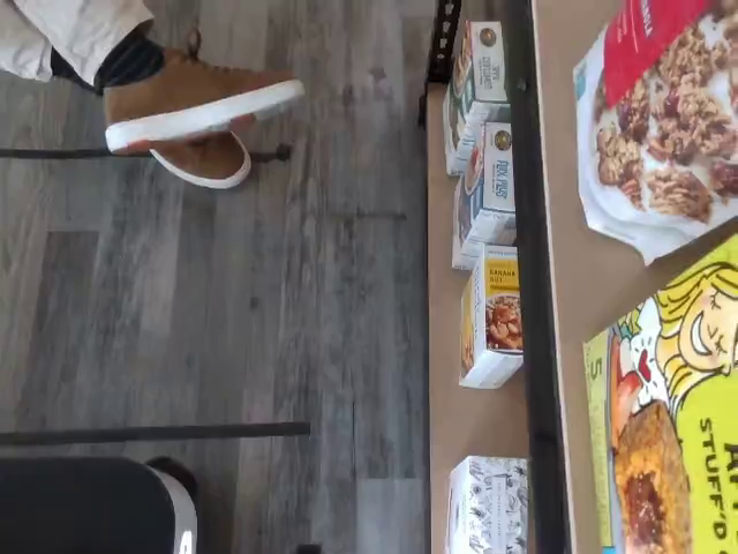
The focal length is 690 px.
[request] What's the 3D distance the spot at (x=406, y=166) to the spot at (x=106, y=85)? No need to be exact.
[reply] 49 cm
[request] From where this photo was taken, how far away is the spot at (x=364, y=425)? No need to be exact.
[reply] 104 cm
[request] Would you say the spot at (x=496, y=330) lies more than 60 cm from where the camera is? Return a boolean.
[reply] true
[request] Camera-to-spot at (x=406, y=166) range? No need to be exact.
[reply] 120 cm
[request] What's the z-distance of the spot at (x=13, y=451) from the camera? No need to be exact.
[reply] 101 cm
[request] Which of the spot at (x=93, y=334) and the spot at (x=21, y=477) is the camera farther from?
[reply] the spot at (x=93, y=334)
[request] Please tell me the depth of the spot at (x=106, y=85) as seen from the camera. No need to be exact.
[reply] 104 cm
